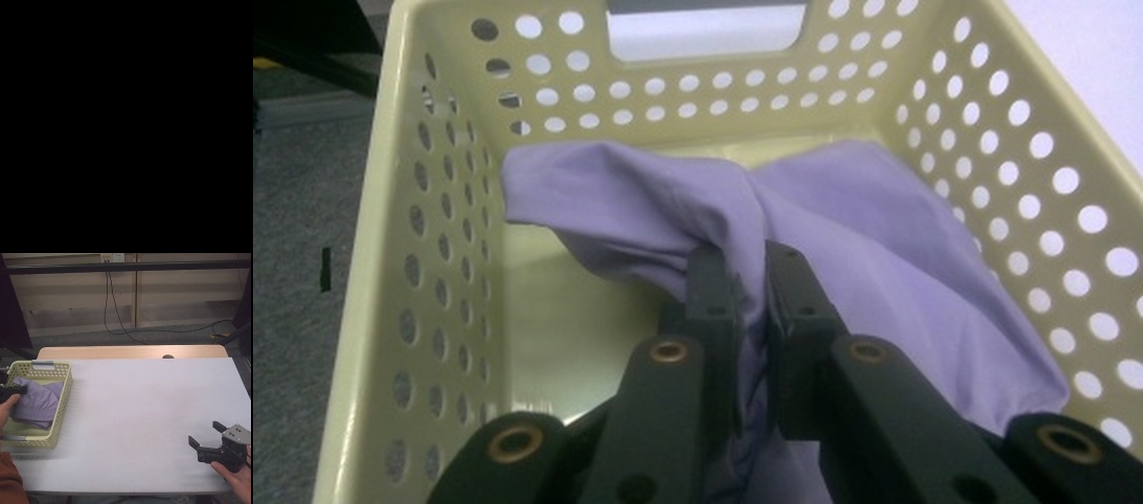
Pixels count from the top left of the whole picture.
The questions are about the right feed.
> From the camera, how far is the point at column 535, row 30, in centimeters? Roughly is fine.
16
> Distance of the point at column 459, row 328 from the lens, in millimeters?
138
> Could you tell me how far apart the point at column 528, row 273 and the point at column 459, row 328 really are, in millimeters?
56
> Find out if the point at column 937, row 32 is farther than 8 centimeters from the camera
yes
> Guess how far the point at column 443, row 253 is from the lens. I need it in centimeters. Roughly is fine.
14
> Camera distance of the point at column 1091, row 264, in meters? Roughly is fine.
0.14
